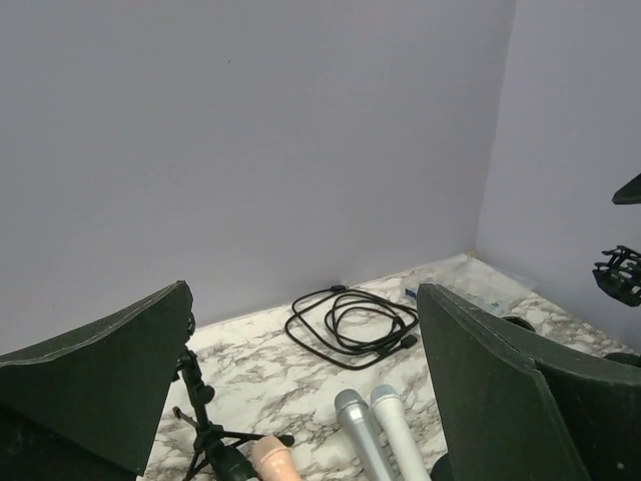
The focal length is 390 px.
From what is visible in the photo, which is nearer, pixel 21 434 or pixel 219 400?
pixel 21 434

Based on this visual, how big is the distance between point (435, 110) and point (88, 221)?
27.92 inches

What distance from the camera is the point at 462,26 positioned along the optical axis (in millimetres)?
794

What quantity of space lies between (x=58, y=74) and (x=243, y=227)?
1.215 ft

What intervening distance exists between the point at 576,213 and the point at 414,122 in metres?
0.391

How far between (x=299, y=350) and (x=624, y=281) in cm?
54.5

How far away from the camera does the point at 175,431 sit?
583 mm

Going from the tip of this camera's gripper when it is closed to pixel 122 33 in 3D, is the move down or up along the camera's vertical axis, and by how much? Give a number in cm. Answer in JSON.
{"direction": "up", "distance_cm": 32.3}

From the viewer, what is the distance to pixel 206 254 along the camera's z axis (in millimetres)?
750

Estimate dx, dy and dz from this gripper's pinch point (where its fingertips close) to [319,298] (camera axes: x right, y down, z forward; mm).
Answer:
(-1, 100, 735)

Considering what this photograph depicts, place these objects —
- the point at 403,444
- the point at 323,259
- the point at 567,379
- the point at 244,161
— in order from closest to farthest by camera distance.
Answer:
the point at 567,379, the point at 403,444, the point at 244,161, the point at 323,259

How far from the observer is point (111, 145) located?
1.995ft

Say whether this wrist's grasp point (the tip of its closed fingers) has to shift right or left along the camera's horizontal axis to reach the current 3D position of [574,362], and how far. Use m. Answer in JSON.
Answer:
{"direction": "right", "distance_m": 0.054}

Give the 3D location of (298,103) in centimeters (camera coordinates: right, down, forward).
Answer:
(-4.4, -25.7, 71.1)

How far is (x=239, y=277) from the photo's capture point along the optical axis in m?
0.801

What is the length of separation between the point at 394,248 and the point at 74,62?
28.14 inches

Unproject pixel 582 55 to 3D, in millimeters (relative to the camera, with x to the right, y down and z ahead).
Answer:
(499, -365, 746)

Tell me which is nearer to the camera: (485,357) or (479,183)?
(485,357)

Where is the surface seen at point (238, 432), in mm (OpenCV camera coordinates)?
(-116, 257, 536)

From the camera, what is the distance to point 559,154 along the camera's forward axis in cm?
82.4

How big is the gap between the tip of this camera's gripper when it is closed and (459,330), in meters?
0.062

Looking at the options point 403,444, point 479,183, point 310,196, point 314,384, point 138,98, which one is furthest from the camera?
point 479,183

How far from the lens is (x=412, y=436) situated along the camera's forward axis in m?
0.539

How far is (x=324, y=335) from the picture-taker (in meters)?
0.774

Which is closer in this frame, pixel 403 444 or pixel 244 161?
pixel 403 444

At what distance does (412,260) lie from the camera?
100.1cm

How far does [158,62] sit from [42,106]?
0.571 ft
